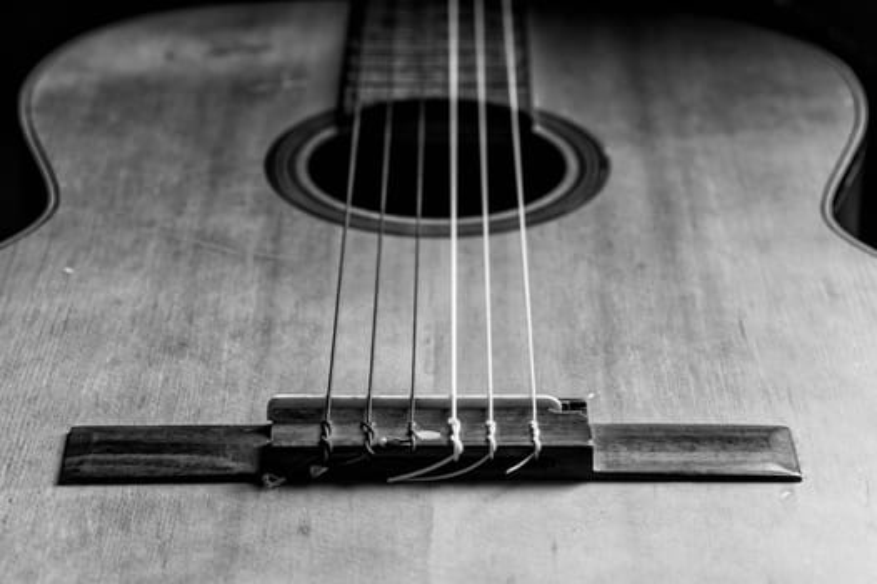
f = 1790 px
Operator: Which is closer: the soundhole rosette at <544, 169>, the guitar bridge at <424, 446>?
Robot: guitar bridge
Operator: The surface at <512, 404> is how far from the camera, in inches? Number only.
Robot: 18.7
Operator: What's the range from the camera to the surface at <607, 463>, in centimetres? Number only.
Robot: 46.6
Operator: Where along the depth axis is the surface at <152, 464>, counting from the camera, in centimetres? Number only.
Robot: 46.6
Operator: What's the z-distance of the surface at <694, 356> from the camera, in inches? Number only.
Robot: 19.9
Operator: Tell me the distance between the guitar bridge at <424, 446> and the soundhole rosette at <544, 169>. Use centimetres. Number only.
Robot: 19.2
